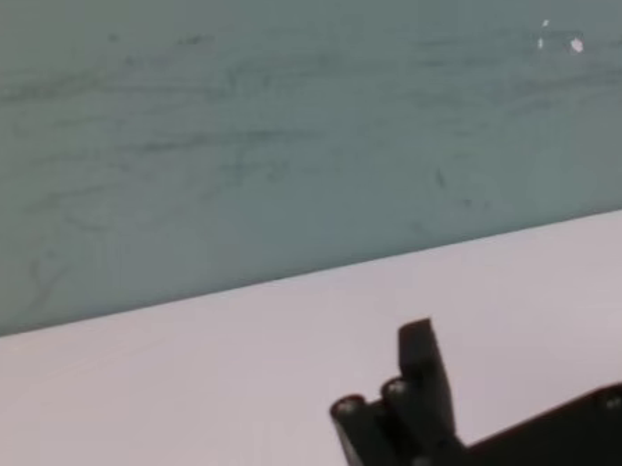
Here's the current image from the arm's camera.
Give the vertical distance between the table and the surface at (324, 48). Its height is 14.5cm.
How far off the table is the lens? It's 21.7cm up.
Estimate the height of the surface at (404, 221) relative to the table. Its height is 2.1cm.
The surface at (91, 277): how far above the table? It's 2.5cm up.
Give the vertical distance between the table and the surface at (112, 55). It's 15.8cm up.
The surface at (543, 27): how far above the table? It's 13.8cm up.
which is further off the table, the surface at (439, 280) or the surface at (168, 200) It's the surface at (168, 200).
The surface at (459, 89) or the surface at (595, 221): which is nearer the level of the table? The surface at (595, 221) is lower.
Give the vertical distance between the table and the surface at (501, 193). It's 2.7cm up.
